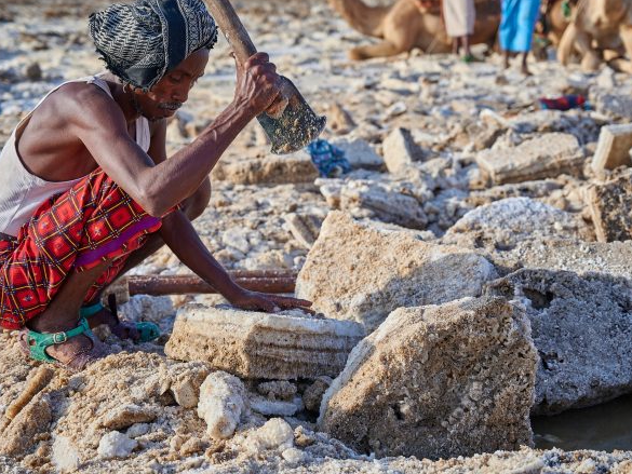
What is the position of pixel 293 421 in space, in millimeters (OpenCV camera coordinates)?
(-69, 565, 2543)

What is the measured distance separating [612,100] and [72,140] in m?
5.29

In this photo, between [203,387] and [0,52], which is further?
[0,52]

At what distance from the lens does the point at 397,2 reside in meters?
12.7

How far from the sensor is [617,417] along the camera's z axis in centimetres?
288

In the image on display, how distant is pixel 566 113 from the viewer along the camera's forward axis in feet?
21.4

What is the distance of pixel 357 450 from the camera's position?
2412 mm

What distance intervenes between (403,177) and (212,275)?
8.96 feet

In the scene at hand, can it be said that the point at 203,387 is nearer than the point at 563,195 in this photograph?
Yes

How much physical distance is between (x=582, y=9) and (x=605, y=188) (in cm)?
693

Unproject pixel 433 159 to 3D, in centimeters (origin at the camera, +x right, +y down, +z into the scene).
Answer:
(86, -57, 601)

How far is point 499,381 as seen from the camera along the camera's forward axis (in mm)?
2418

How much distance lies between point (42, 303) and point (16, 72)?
905 centimetres

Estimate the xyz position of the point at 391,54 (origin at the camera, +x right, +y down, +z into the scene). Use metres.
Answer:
(1.13, -2.74, 12.40)

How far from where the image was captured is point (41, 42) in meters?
15.4

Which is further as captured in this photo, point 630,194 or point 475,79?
point 475,79

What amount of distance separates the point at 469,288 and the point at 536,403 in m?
0.46

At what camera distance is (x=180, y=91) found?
2.73 meters

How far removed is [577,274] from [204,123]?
209 inches

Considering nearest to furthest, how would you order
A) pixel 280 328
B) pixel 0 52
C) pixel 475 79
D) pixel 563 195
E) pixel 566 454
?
pixel 566 454, pixel 280 328, pixel 563 195, pixel 475 79, pixel 0 52

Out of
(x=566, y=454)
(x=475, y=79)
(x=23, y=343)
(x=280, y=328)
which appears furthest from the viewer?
(x=475, y=79)

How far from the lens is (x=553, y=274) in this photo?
2.99 m

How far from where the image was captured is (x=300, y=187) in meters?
5.58
